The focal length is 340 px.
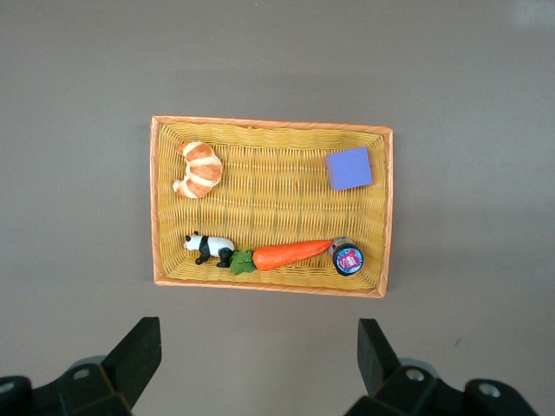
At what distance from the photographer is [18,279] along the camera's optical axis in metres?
0.64

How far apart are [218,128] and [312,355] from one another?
0.46 m

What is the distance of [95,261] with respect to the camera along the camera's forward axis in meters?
0.64

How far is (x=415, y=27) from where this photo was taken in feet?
1.92

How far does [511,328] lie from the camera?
2.061 ft

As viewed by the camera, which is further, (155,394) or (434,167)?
(155,394)

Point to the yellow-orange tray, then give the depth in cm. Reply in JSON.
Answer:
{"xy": [270, 204], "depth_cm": 61.6}

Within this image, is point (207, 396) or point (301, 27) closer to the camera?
point (301, 27)

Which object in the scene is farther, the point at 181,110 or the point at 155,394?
the point at 155,394

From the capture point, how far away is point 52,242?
634 millimetres

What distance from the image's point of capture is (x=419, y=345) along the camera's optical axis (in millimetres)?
635

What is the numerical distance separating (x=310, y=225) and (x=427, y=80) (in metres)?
0.33

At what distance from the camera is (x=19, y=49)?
0.60 m

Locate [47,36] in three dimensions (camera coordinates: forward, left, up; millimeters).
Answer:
(602, 420, 316)

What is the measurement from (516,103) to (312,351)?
1.923 feet

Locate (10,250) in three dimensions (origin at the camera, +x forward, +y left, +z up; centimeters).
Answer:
(63.7, 51.5, -7.3)

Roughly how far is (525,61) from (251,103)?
0.49m

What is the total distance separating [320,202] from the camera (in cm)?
61.3
